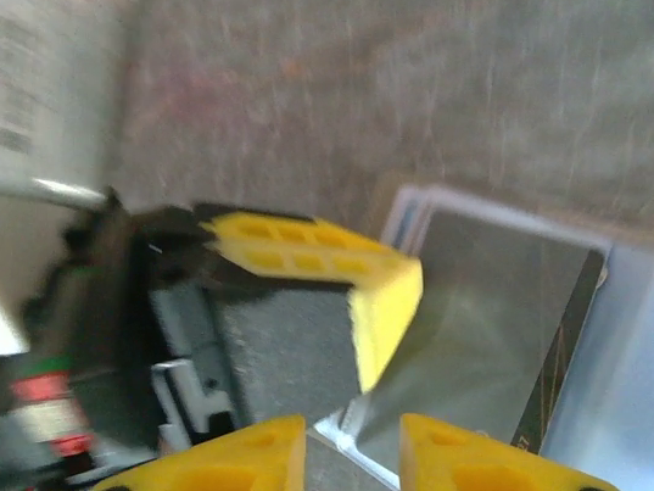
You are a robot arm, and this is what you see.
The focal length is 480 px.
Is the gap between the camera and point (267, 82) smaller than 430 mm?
yes
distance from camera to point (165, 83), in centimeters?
The depth is 28.9 cm.
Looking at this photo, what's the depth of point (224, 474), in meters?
Somewhere near 0.071 m.
